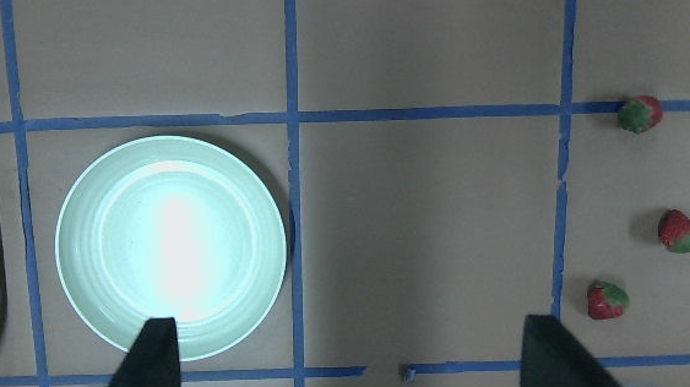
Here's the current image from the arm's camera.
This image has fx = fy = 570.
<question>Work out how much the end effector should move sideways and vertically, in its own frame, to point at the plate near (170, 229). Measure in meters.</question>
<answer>left by 0.139, down by 0.061</answer>
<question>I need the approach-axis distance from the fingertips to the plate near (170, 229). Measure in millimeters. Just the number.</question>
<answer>335</answer>
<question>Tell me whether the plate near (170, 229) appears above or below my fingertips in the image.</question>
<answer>above</answer>
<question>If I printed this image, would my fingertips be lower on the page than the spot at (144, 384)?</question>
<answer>no</answer>
